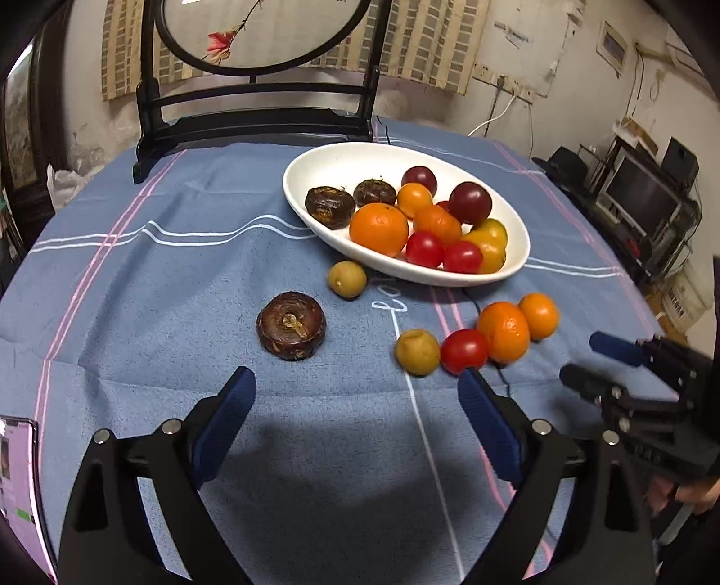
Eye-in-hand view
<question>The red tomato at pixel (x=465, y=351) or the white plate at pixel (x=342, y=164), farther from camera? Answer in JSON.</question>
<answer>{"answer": "white plate"}</answer>
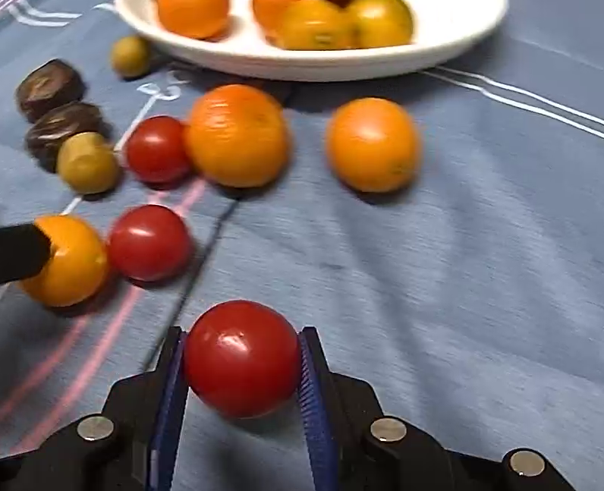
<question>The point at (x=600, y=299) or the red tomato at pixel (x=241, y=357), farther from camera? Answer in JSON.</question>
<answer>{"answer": "point at (x=600, y=299)"}</answer>
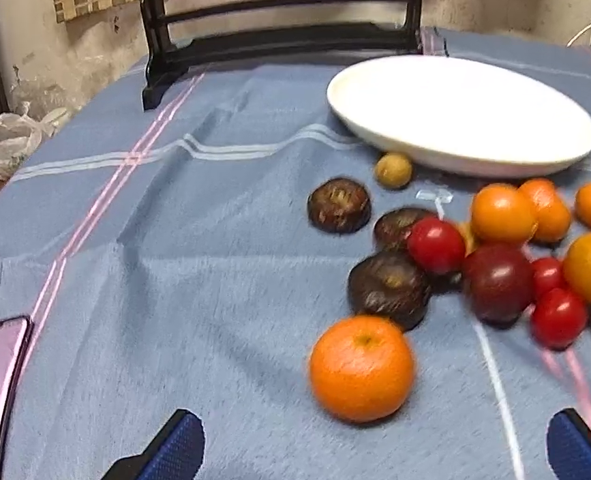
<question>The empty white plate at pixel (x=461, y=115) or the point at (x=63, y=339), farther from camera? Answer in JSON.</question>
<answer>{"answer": "empty white plate at pixel (x=461, y=115)"}</answer>
